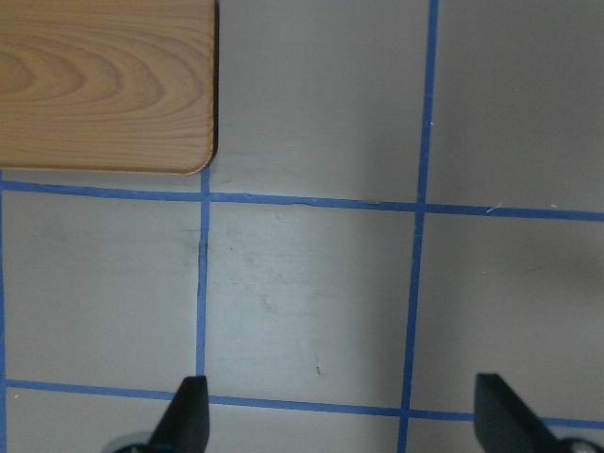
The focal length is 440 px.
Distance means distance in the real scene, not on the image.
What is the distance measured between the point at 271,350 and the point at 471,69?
38.2 centimetres

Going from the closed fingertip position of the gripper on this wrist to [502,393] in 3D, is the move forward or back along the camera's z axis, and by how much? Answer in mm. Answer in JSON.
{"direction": "back", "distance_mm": 31}

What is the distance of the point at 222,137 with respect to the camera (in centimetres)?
48.4

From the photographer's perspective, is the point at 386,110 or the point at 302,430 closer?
the point at 386,110

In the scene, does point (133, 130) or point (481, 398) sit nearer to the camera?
point (481, 398)

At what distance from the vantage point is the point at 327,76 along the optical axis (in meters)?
0.474

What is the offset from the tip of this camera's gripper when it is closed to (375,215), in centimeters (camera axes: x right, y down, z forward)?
(6.5, -7.0, 32.6)

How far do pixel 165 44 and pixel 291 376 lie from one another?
39.7 centimetres

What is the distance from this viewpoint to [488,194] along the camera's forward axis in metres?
0.479

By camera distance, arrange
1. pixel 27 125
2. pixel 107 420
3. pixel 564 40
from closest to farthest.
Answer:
pixel 564 40
pixel 27 125
pixel 107 420

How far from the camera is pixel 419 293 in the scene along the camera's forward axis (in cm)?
49.2

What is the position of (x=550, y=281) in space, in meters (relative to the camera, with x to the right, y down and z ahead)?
(0.272, 0.062, 0.485)

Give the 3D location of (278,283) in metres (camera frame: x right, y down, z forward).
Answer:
(-0.031, 0.066, 0.498)

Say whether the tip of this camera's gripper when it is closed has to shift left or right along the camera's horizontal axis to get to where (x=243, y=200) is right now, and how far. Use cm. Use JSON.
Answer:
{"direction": "left", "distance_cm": 8.3}

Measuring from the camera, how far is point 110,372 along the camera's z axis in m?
0.516

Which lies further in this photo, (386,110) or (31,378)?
(31,378)

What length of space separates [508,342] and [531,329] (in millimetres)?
29

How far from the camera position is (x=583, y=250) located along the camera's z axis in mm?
480

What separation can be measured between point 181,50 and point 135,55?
52 millimetres

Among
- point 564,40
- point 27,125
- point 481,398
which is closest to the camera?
point 481,398

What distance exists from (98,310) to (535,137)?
529 mm

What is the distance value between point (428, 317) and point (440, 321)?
0.013 m

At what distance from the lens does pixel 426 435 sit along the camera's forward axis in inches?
20.01

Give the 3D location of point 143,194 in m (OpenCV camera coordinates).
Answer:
(-0.184, -0.035, 0.494)

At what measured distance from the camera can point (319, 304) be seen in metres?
0.498

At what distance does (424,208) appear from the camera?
483 mm

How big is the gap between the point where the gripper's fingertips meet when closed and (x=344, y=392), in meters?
0.373
